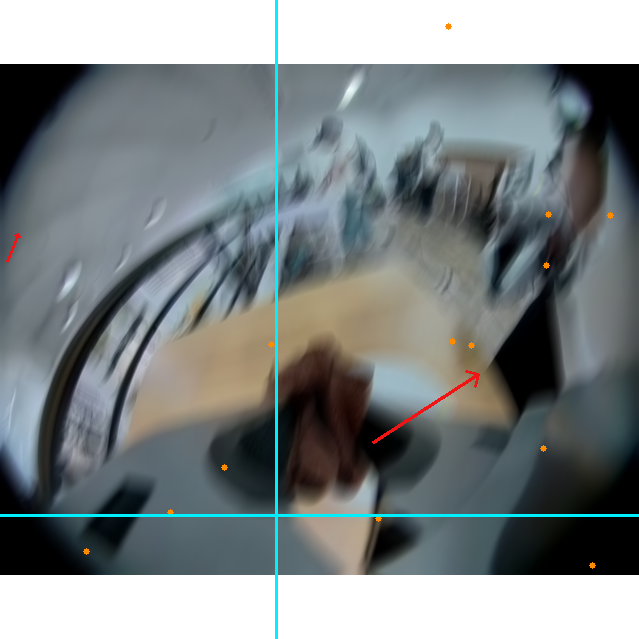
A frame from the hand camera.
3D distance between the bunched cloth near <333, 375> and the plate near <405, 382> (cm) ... 11
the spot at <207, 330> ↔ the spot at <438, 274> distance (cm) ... 177
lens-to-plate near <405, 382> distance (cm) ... 15
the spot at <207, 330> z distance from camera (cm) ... 33
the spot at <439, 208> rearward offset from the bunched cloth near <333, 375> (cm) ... 239
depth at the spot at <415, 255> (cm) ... 151
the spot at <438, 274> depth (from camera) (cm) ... 122
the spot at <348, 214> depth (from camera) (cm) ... 163
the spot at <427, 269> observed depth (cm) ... 130
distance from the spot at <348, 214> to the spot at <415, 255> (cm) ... 95
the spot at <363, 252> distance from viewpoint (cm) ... 180
